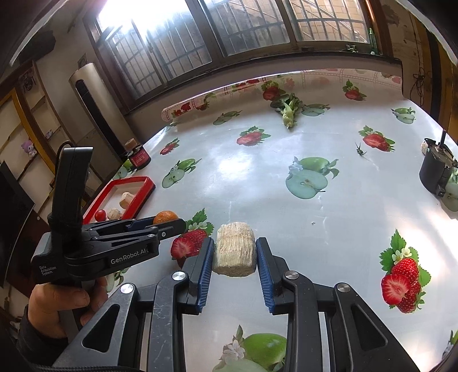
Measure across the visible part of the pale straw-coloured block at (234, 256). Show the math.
True span ~ 3.9 cm
Edges: (233, 277), (237, 221)
Span in pixels = sqrt((237 - 233)**2 + (277 - 221)**2) = 56 px
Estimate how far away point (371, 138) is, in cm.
24.5
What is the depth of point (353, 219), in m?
0.17
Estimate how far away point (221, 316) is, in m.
0.15
